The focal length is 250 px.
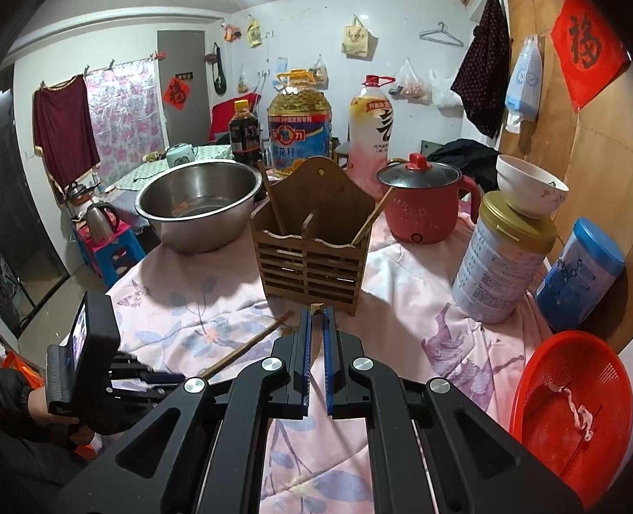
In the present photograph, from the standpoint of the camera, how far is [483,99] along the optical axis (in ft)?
2.53

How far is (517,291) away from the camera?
267 mm

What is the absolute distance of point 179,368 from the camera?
0.27m

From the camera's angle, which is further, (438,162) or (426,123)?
(426,123)

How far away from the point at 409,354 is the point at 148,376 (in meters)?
0.32

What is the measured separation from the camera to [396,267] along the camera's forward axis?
0.42m

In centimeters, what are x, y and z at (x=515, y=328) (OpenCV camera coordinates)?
(31.2, 11.4, 28.4)

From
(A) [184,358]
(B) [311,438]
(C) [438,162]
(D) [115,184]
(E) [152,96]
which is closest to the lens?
(B) [311,438]

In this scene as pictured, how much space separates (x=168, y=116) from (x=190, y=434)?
307.1 cm

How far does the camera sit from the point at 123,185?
1600 millimetres

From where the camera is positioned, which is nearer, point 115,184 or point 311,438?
point 311,438

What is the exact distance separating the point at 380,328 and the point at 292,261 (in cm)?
15.2

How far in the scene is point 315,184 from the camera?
304 mm

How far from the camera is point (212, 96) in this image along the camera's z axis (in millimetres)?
2535

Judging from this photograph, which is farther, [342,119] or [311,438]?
[342,119]

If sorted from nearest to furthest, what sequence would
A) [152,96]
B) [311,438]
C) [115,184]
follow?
[311,438] < [115,184] < [152,96]

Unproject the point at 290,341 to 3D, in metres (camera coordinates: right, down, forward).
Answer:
(-0.011, 0.035, 0.099)

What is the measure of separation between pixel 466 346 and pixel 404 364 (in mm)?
101

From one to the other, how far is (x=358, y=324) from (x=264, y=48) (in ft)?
10.02

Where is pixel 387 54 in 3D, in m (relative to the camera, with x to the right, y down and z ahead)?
(0.672, -1.928, 1.697)

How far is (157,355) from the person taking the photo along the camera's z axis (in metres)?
0.28

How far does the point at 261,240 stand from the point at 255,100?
2.86 meters

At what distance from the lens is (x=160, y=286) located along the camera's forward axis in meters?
0.39
